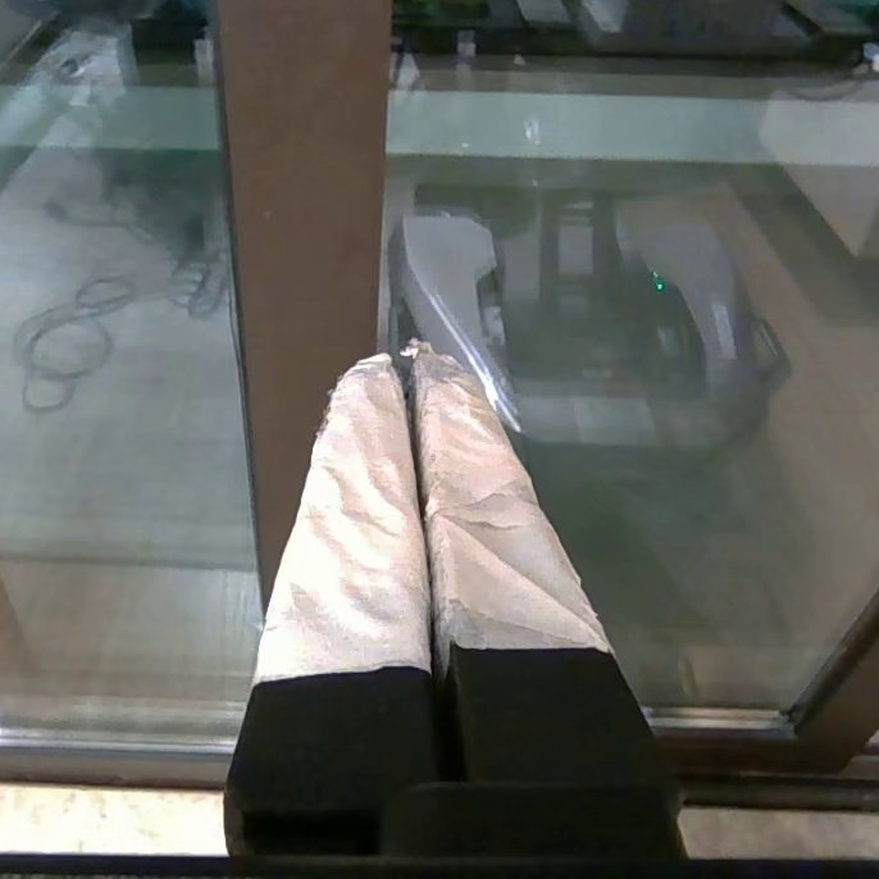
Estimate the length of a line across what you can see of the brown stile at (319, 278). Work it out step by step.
Real span ~ 8.6 cm
Edge pixels: (232, 278), (379, 278)
Apparent span = 379 - 232 = 147 px
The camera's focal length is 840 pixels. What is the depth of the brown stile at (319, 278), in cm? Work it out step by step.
Distance from the camera = focal length * real span / apparent span = 840 * 8.6 / 147 = 49.1 cm
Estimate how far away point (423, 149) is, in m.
0.474
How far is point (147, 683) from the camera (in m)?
0.916
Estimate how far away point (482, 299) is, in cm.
55.0
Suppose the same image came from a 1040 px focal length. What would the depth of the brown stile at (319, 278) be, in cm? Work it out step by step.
Distance from the camera = focal length * real span / apparent span = 1040 * 8.6 / 147 = 60.8 cm
